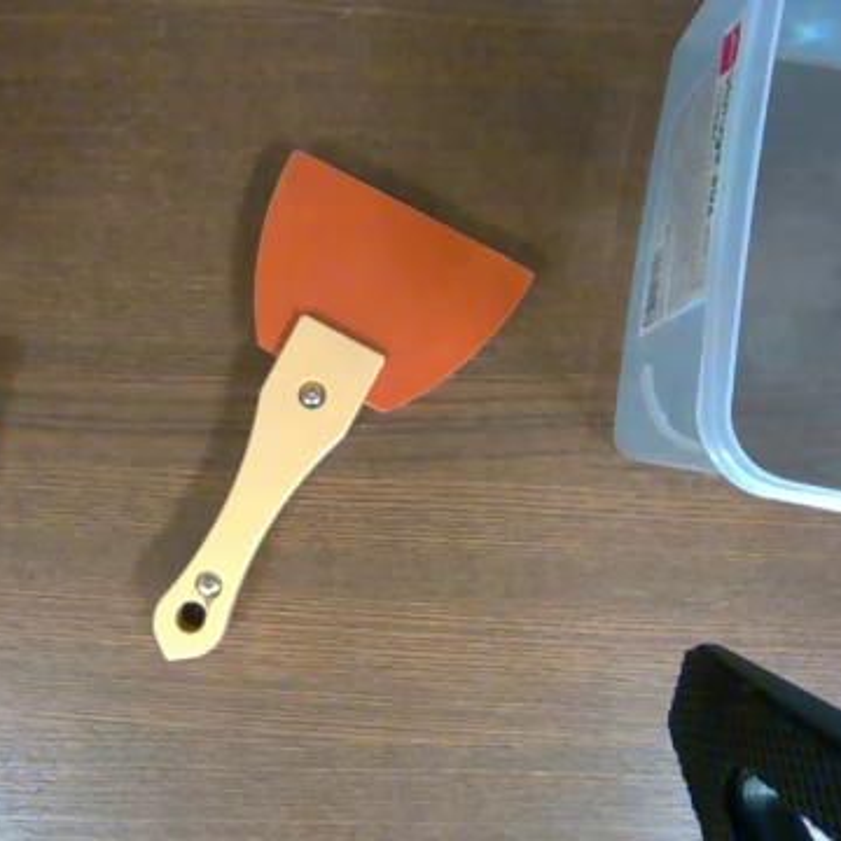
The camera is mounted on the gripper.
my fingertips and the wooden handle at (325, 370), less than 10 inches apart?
Yes

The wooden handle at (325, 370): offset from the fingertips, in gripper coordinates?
0.1 inches right, 1.1 inches down, 7.0 inches forward

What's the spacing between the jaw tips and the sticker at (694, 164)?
7.9 inches

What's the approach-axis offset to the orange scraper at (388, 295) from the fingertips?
7.6 inches

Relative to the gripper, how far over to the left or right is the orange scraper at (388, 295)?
1.0 inches right

